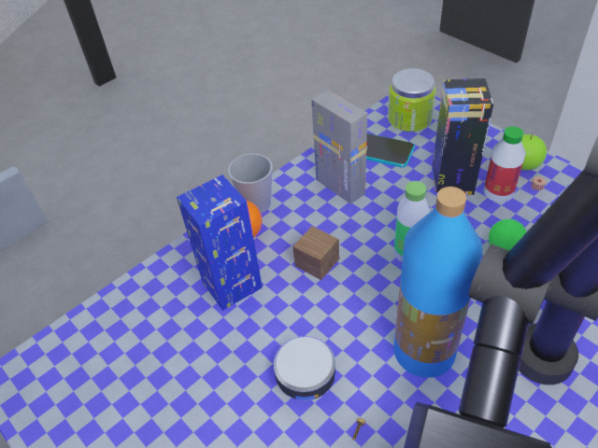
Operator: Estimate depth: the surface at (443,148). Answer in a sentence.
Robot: The distance between the camera and the surface at (443,148) comes out to 38.6 inches.
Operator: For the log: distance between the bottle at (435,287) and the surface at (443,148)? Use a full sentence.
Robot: The actual distance between the bottle at (435,287) and the surface at (443,148) is close to 14.7 inches.
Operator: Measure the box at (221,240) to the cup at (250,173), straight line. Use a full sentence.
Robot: Going straight from the box at (221,240) to the cup at (250,173) covers 10.4 inches.
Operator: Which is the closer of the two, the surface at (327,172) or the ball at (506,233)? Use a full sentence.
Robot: The surface at (327,172) and the ball at (506,233) differ in depth, and the closer of them is the ball at (506,233).
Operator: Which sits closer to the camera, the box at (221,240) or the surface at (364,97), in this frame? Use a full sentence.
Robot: From the camera's viewpoint, the closer of the box at (221,240) and the surface at (364,97) is the box at (221,240).
